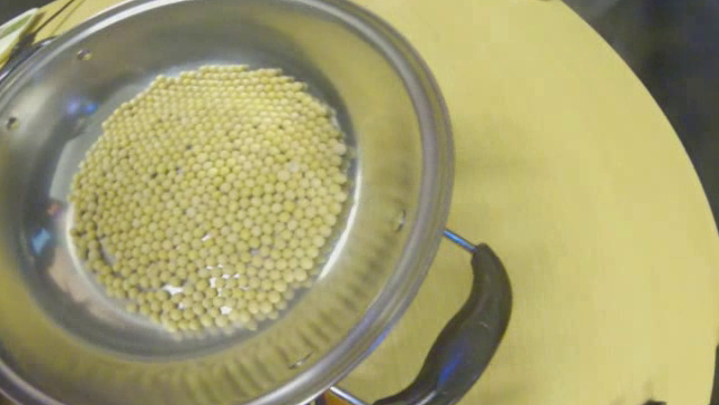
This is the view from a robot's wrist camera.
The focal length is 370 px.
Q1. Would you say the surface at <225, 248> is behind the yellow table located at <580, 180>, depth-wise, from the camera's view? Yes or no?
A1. no

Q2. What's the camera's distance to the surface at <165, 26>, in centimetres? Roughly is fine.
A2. 19 cm

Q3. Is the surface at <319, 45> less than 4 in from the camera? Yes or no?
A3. no

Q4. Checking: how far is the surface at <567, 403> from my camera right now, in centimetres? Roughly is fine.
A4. 15 cm

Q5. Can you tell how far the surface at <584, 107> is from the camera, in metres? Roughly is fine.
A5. 0.26 m

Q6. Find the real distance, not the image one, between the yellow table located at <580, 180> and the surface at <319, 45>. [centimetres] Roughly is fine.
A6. 20 cm

